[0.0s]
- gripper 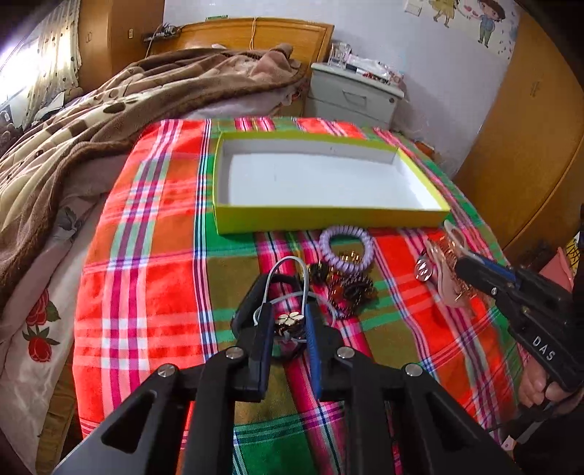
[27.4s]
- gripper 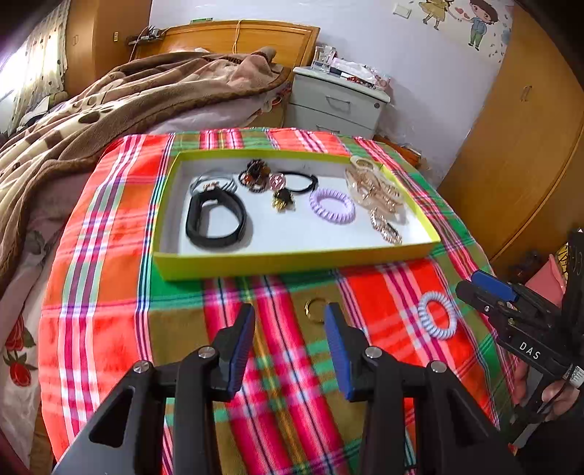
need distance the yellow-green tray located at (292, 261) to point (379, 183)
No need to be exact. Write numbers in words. Fifteen centimetres
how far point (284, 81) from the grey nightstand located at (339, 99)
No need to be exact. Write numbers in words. Twenty-three centimetres
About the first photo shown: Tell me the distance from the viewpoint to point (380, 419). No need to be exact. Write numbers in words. Four centimetres
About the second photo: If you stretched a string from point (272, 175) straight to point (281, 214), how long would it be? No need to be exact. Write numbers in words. Five centimetres
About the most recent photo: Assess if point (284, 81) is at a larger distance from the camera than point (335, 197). Yes
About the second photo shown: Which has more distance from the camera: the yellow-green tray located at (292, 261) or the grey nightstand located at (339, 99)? The grey nightstand
